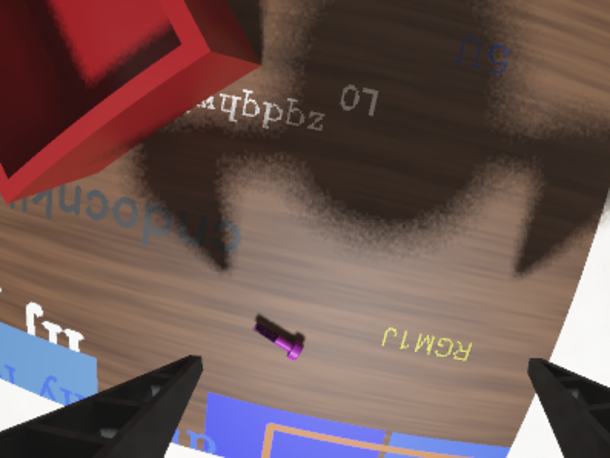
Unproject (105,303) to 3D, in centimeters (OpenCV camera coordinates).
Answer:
(-8.5, 3.1, 19.6)

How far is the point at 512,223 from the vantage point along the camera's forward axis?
16.6 cm

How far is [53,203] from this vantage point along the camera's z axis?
0.188 m

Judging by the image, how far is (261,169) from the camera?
173 mm

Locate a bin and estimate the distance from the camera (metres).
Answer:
(74, 16), 0.164 metres

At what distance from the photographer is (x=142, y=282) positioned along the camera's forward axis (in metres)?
0.191

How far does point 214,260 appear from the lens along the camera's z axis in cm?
18.4

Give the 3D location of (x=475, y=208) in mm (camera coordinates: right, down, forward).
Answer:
(60, -7, 166)

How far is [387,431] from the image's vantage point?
0.195m

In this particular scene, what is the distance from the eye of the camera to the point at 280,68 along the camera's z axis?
0.163 meters

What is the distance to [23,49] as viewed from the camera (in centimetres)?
15.4

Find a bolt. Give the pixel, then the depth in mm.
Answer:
(280, 341), 183 mm
